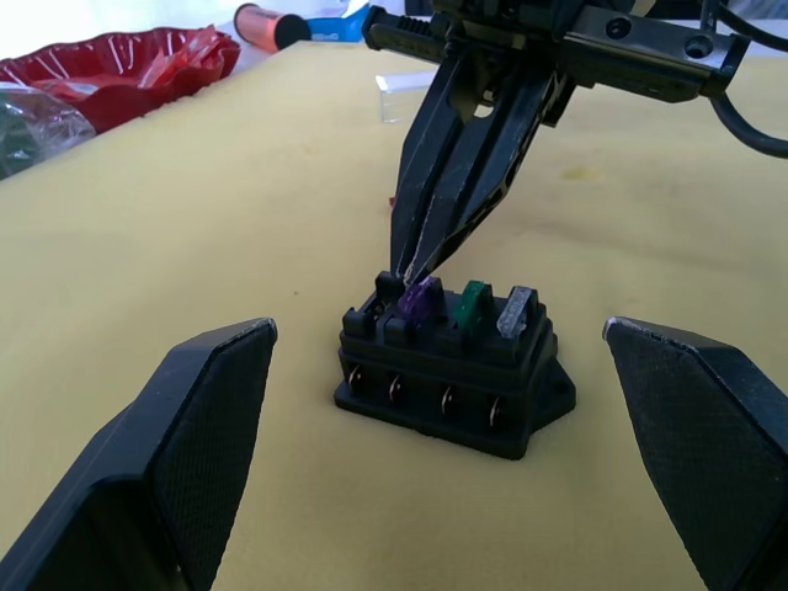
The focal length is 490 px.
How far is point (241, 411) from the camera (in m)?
0.082
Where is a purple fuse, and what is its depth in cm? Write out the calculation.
Location: (416, 302)
Endpoints: (405, 290), (434, 305)
Apparent span = √((434 − 405)² + (305 − 290)²) = 33 px
Physical span ≈ 1.0 cm
Depth = focal length × physical span / apparent span = 490 × 1.0 / 33 = 14.8 cm
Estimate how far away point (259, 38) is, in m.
0.608
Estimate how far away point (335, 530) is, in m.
0.130
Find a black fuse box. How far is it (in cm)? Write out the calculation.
Location: (441, 376)
Endpoints: (340, 350), (570, 380)
Apparent span = √((570 − 340)² + (380 − 350)²) = 232 px
Physical span ≈ 7.4 cm
Depth = focal length × physical span / apparent span = 490 × 7.4 / 232 = 15.6 cm
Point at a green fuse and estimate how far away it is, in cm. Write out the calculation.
Location: (477, 296)
Endpoints: (459, 329), (484, 283)
Apparent span = √((484 − 459)² + (329 − 283)²) = 52 px
Physical span ≈ 1.6 cm
Depth = focal length × physical span / apparent span = 490 × 1.6 / 52 = 15.1 cm
